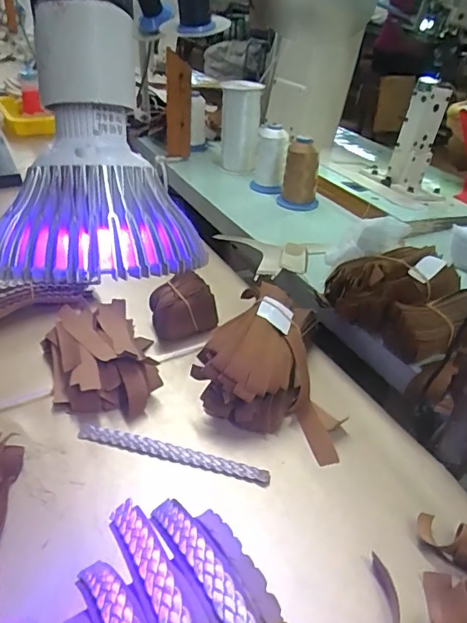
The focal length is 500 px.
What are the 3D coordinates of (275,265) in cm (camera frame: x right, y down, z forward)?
(5.4, -5.9, 63.8)

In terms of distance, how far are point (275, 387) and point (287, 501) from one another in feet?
0.31

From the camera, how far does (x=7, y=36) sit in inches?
80.53

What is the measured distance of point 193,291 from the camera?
1.887 feet

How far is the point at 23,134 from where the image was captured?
1.10 metres

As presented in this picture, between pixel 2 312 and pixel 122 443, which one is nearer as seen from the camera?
pixel 122 443

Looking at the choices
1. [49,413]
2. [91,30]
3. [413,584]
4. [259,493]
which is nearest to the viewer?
[91,30]

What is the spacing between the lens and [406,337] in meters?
0.48

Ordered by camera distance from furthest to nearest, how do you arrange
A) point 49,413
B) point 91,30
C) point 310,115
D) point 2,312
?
point 310,115, point 2,312, point 49,413, point 91,30

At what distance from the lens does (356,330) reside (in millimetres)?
535

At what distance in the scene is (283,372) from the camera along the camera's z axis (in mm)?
455

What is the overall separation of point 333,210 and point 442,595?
0.58 m

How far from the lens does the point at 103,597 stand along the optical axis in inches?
9.06

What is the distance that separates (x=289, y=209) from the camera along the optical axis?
78.3 cm

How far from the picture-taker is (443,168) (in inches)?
34.40

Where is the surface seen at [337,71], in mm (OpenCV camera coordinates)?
(181, -418, 861)

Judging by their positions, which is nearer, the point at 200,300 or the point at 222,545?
the point at 222,545

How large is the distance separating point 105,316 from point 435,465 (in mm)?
354

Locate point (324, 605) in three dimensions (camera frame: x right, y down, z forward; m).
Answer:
(0.061, 0.198, 0.332)

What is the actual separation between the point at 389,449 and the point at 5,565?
1.042ft

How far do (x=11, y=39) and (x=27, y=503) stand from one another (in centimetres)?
217.2

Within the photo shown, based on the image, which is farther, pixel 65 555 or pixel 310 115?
pixel 310 115

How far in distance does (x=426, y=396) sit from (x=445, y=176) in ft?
1.84
